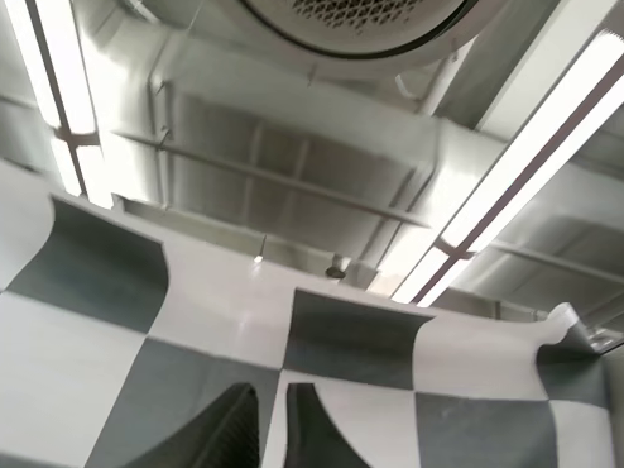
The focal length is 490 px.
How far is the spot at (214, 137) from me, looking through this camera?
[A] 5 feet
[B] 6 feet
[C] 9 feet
B
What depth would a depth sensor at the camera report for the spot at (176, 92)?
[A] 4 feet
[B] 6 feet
B
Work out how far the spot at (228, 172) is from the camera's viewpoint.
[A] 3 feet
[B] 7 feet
B
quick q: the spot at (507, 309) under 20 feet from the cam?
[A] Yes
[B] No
A
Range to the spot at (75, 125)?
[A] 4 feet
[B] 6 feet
B
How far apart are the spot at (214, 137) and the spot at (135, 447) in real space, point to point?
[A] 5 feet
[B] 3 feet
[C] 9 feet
A
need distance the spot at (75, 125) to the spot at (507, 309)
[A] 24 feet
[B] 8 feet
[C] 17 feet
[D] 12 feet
B
